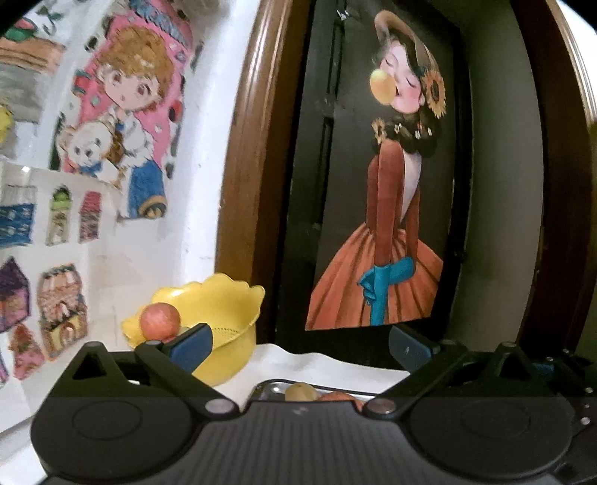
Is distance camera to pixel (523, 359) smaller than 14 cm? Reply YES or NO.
YES
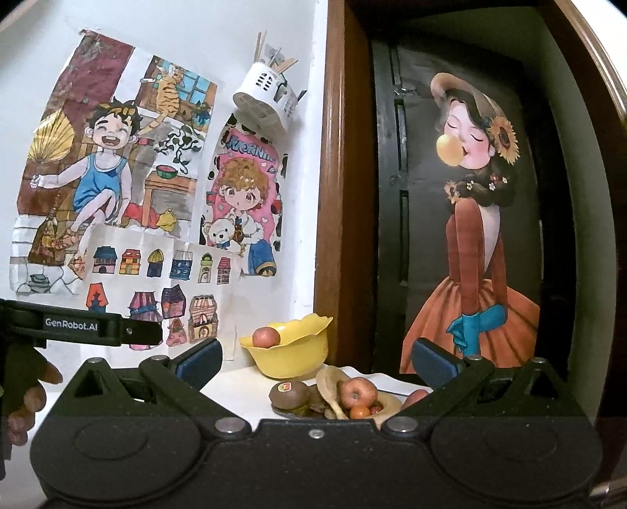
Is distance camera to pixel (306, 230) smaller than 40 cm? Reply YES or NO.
NO
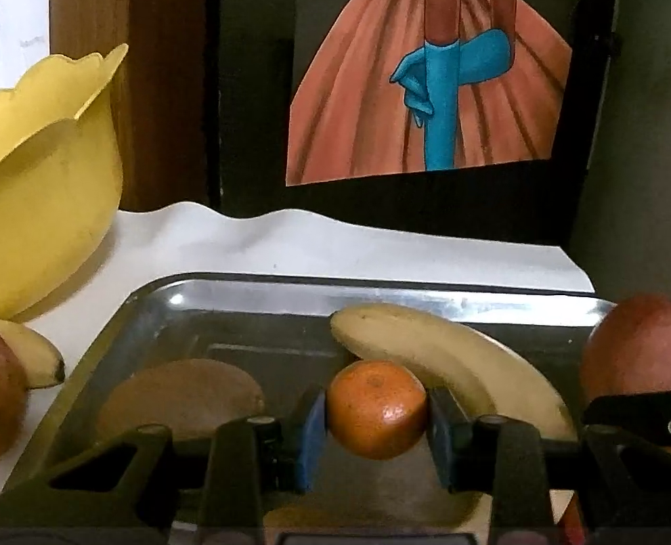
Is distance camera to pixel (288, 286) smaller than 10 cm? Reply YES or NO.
NO
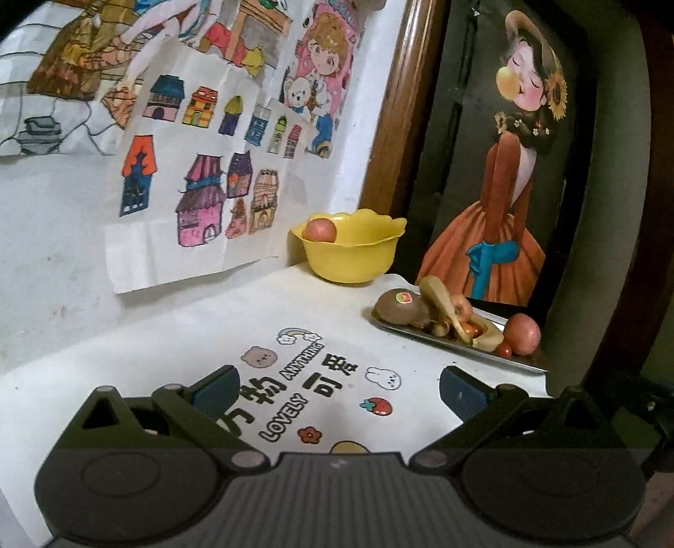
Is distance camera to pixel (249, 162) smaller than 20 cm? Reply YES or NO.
NO
